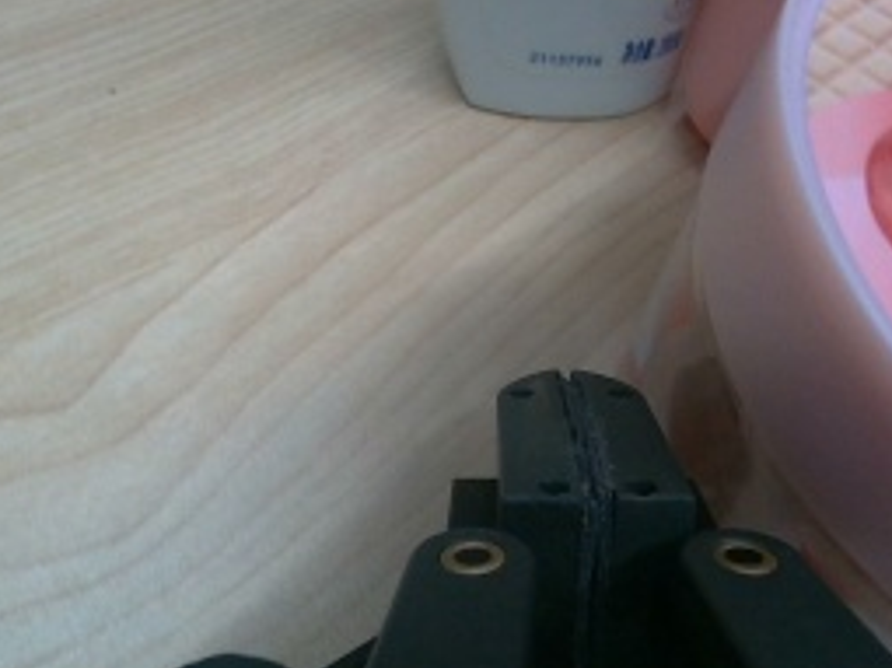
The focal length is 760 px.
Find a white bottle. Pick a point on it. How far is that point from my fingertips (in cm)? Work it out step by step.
Where the fingertips would meet: at (558, 463), depth ≈ 11.4 cm
White bottle: at (561, 54), depth ≈ 14.3 cm
Ahead = object depth - fingertip depth = 14.3 - 11.4 = 2.9 cm
Right of the fingertips ≈ 0.3 cm
Down from the fingertips ≈ -7.5 cm
Straight-line distance = sqrt(ahead^2 + right^2 + down^2) = sqrt(2.9^2 + 0.3^2 + (-7.5)^2) = 8.0 cm
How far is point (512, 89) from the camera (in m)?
0.151
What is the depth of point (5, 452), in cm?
11.8
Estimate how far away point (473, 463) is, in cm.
12.5
